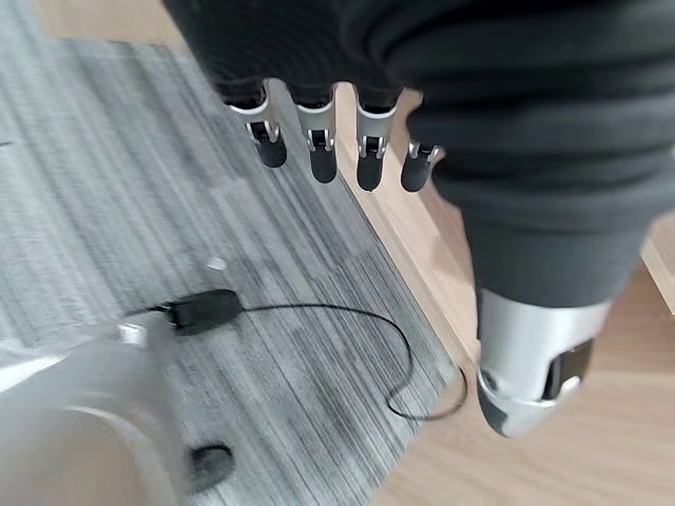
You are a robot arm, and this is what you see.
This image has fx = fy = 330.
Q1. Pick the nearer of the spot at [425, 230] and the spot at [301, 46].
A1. The spot at [301, 46]

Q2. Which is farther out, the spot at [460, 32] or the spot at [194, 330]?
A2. The spot at [194, 330]

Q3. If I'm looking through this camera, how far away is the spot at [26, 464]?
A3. 133 mm

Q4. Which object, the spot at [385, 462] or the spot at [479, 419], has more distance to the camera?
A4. The spot at [385, 462]

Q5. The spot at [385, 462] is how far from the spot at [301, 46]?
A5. 724 mm

